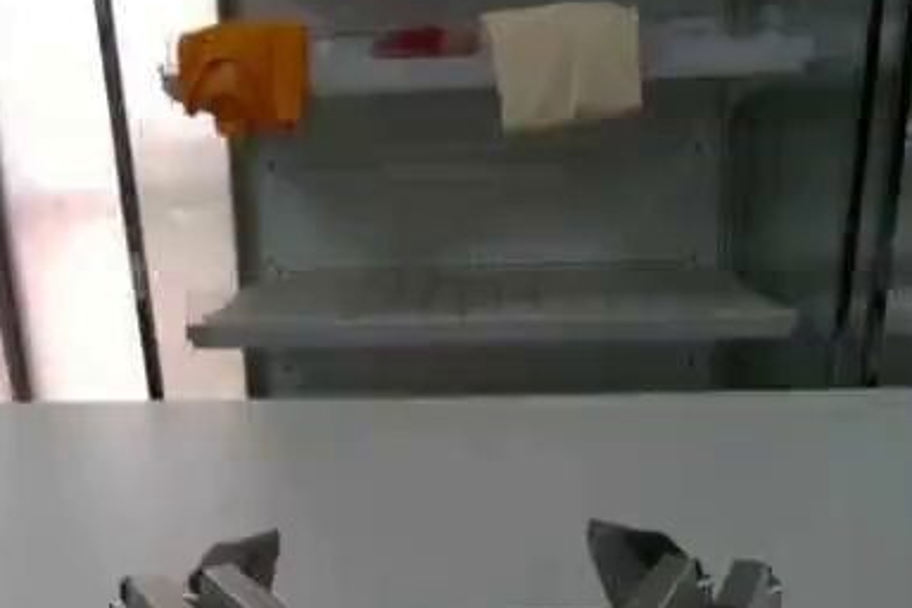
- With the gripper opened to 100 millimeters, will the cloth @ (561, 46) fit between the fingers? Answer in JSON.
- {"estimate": false}
